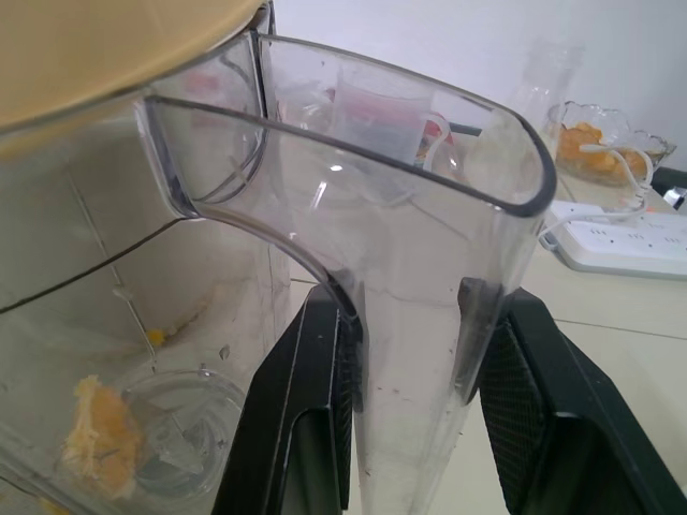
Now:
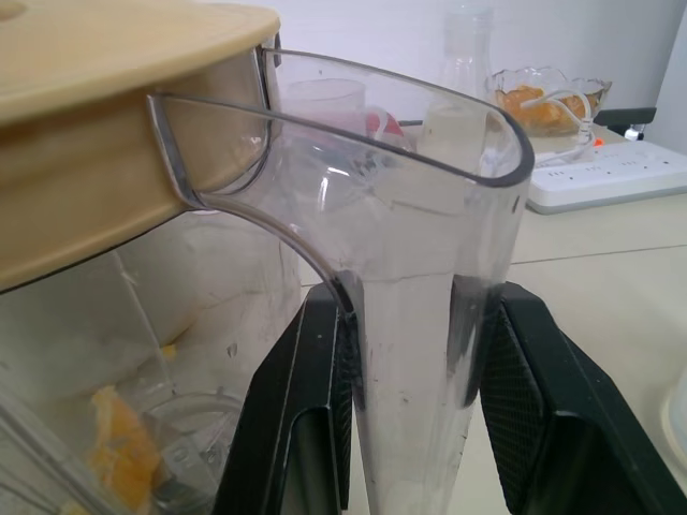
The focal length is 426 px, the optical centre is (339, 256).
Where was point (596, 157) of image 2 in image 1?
[641, 223]
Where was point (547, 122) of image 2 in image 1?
[599, 169]
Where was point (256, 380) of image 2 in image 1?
on the gripper
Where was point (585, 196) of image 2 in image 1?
[620, 264]
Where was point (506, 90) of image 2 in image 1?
[567, 125]
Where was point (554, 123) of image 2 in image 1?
[605, 173]
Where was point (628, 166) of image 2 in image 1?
[670, 243]
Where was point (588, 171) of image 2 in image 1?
[630, 237]
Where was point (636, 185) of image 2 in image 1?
[673, 264]
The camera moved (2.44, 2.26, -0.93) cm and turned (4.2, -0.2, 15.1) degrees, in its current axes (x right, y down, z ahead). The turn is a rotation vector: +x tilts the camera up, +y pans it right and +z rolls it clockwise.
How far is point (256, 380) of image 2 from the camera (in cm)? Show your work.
Match in image 1: it moves with the camera, so can't triangulate
Estimated depth ≈ 6.4 cm
